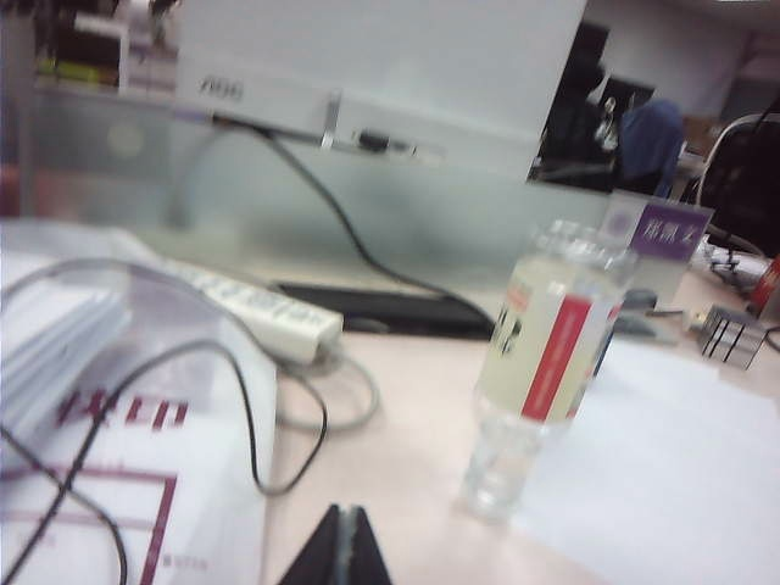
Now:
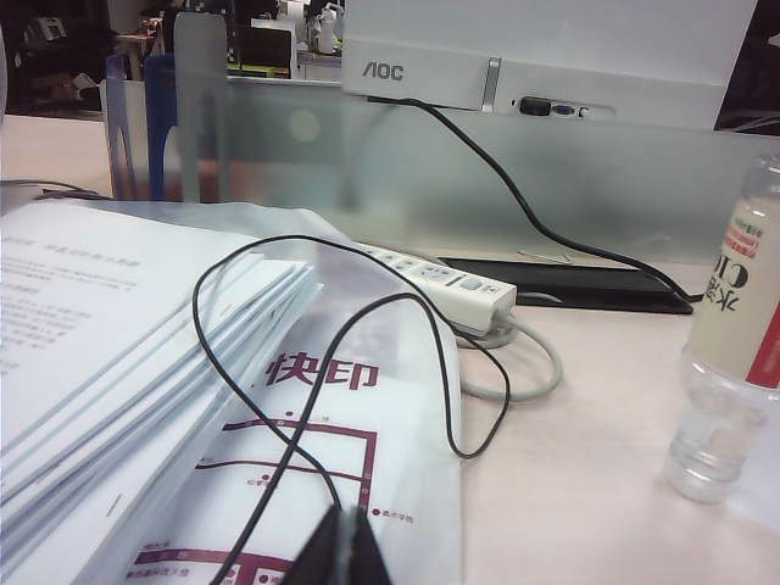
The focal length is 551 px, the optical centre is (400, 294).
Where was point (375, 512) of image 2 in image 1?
[166, 562]
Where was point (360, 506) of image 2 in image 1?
[149, 557]
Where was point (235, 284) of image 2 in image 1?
[20, 318]
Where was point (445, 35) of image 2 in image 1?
[288, 61]
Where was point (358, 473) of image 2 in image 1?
[152, 521]
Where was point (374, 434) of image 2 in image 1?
[174, 477]
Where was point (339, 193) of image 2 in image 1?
[165, 210]
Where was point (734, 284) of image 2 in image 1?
[511, 332]
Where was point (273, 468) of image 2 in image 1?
[52, 521]
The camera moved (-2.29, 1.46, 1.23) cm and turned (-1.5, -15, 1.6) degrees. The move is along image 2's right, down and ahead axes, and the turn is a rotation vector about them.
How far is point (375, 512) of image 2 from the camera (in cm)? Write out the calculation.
Same point in image 1: (166, 562)
Lens distortion: small
Corrected for the turn = (166, 562) rotated by (1.5, 15, -1.6) degrees = (331, 531)
Shift in x = 331 - 375 = -44 px
Pixels from centre = 331 - 400 = -69 px
Depth = (focal length × move right - pixels from centre × move ahead) / shift = (551 × (-2.29) - (-69) × 1.23) / (-44) = (-1261.79 - (-84.87)) / (-44) = -1176.92 / (-44) = 26.7 cm
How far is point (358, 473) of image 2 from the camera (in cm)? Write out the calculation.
Same point in image 1: (152, 521)
Lens distortion: small
Corrected for the turn = (152, 521) rotated by (1.5, 15, -1.6) degrees = (317, 492)
Shift in x = 317 - 358 = -41 px
Pixels from centre = 317 - 400 = -83 px
Depth = (focal length × move right - pixels from centre × move ahead) / shift = (551 × (-2.29) - (-83) × 1.23) / (-41) = (-1261.79 - (-102.09)) / (-41) = -1159.7 / (-41) = 28.3 cm
